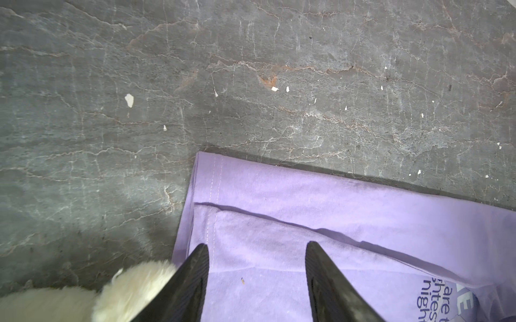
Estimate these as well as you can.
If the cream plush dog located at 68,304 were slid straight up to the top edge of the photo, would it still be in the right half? no
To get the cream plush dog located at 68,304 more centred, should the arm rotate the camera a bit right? no
